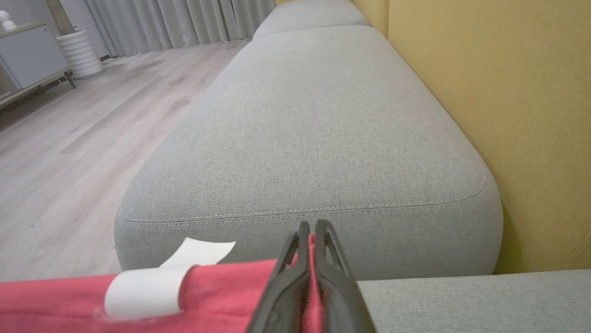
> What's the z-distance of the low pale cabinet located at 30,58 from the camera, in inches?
roughly 82.4 in
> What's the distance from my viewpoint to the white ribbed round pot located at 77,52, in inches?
roughly 102.0 in
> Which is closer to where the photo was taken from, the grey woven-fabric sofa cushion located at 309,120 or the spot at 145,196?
the spot at 145,196
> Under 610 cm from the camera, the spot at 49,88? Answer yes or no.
yes
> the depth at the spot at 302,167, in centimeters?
roughly 39.0 cm
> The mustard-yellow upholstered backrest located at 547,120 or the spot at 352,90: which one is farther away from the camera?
the spot at 352,90
